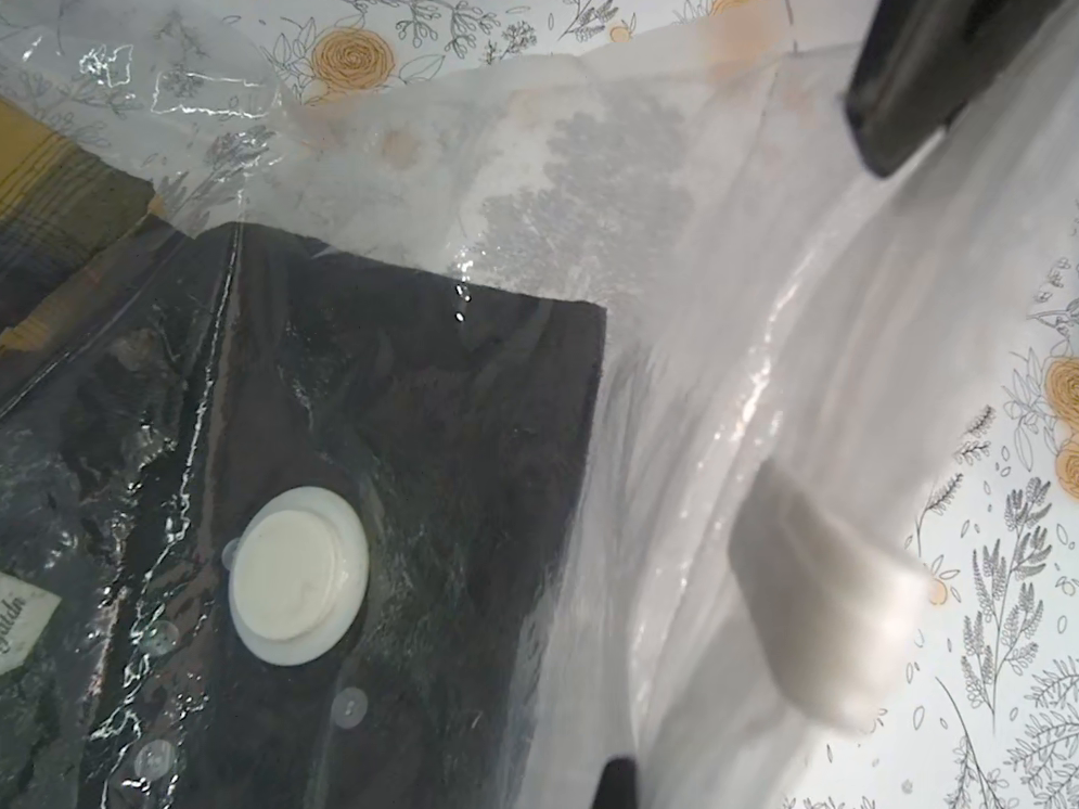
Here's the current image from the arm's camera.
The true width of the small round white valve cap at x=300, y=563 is 4.2 centimetres.
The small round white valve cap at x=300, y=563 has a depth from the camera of 23.7 centimetres.
